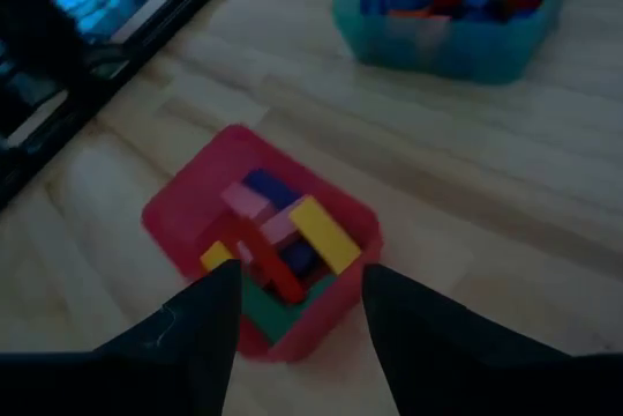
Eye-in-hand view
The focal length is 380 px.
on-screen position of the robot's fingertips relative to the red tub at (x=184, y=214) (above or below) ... Below.
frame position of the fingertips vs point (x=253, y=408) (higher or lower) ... Higher.
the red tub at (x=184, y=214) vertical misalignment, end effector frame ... Down 7cm.
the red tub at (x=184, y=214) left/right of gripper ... Left.
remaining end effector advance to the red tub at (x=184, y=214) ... 24cm.
